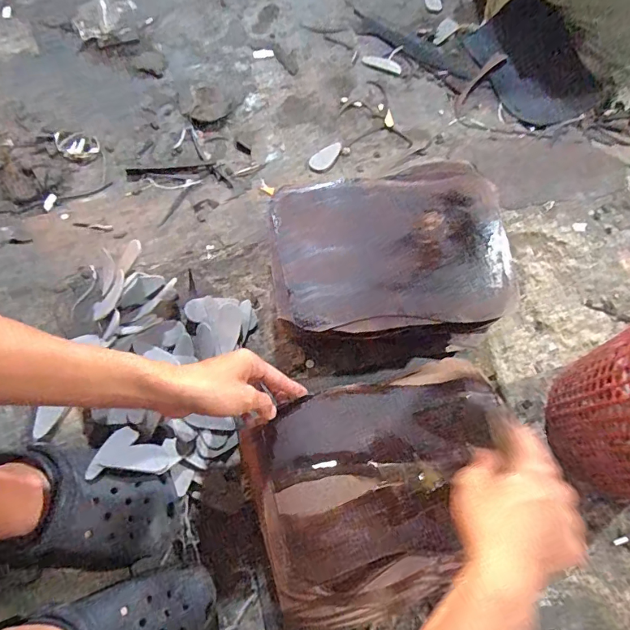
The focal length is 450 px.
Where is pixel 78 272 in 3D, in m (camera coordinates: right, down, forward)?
(-0.314, -0.057, 0.600)

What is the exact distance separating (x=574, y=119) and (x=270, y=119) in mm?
543

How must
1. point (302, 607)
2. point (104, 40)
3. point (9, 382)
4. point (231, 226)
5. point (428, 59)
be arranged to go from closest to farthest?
point (9, 382), point (302, 607), point (231, 226), point (104, 40), point (428, 59)

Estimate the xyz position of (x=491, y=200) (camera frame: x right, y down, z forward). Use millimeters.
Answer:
(214, -139, 547)

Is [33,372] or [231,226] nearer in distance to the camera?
[33,372]

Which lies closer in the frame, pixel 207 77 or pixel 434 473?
pixel 434 473

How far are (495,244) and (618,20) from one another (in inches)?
21.87

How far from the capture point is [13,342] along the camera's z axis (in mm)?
347

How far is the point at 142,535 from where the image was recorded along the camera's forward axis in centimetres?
47.9

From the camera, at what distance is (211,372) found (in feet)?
1.343

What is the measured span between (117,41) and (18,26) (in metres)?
0.166

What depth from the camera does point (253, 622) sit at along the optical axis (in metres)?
0.505

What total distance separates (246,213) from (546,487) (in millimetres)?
521

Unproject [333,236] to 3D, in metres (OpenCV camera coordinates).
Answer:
(0.021, -0.092, 0.525)

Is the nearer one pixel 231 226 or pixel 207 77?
pixel 231 226

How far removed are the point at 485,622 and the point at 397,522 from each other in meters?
0.188

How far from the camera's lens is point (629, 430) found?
0.416 metres

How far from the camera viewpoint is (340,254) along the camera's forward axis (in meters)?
0.520

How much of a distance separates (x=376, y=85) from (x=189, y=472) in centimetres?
71.7

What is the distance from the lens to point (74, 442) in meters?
0.536

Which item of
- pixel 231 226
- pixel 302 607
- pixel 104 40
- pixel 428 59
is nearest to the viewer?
pixel 302 607

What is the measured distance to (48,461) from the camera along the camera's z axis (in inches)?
18.89

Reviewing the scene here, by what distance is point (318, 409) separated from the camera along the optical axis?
49.8 cm
